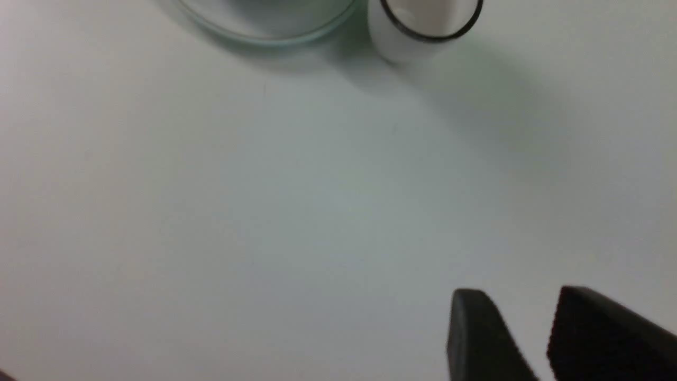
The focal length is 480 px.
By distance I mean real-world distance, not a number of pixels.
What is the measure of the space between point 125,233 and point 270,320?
12.5 cm

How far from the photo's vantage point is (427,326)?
38.9cm

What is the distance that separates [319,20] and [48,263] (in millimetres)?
268

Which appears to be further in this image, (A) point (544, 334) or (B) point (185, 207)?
(A) point (544, 334)

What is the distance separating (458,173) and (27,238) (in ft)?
1.086

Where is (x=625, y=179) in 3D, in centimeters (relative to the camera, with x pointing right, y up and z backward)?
(25.5, 1.8, -44.3)

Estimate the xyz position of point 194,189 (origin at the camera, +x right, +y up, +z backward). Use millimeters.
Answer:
(-117, 7, -365)

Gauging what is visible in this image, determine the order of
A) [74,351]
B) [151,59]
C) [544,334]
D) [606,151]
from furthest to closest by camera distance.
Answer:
[606,151] > [544,334] > [151,59] > [74,351]

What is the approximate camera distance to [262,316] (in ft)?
1.194

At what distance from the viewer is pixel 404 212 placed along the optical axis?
0.397m

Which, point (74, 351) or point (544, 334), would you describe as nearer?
point (74, 351)

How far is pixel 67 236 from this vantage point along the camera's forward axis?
34.3 cm

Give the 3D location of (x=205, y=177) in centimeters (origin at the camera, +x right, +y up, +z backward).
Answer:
(-10.9, 1.7, -36.7)

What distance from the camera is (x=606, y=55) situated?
0.452 meters

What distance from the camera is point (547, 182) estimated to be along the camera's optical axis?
42.6 centimetres

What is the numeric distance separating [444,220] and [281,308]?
152 millimetres

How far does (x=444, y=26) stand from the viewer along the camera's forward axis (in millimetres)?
352

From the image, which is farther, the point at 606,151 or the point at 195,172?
the point at 606,151

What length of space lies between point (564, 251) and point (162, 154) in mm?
344

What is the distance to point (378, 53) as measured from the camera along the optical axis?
40.6 centimetres

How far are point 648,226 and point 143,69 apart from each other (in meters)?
0.455

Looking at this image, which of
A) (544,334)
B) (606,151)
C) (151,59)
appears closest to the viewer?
(151,59)

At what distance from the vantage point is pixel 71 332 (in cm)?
33.7
